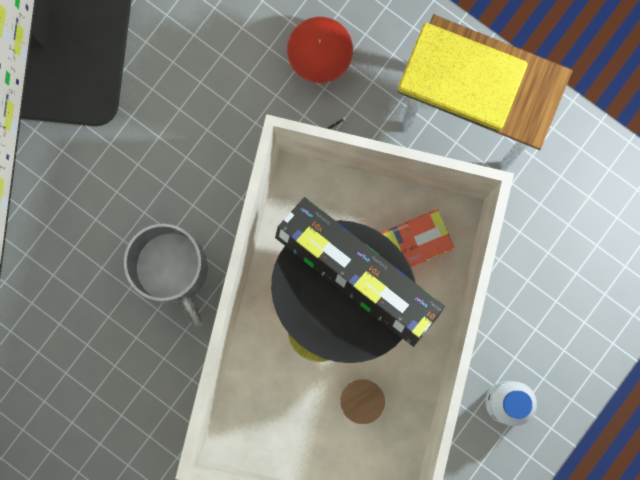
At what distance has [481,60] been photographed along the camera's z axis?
1.35 m

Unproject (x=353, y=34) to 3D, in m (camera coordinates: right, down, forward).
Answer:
(0.039, -0.238, 1.593)

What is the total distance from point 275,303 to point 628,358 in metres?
0.42

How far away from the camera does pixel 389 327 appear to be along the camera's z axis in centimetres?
142.1

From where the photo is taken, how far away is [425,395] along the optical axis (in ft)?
5.09

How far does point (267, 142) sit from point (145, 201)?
228 millimetres

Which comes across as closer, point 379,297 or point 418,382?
point 379,297

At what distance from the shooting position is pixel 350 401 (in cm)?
153.1

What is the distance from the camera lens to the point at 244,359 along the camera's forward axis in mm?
1556

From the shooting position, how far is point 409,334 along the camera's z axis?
55.09 inches

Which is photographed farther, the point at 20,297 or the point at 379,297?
the point at 20,297

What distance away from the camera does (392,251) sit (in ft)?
4.83

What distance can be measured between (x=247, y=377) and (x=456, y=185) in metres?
0.32

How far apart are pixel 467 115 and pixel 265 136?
211mm

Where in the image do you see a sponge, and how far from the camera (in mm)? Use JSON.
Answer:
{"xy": [462, 77], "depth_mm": 1347}

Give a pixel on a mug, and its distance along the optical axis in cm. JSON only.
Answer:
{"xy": [167, 267], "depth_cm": 156.5}

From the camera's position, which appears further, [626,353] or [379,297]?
[626,353]

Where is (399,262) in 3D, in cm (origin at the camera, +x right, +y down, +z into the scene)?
(8.5, 2.4, 146.9)

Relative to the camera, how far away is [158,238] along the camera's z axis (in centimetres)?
156.8
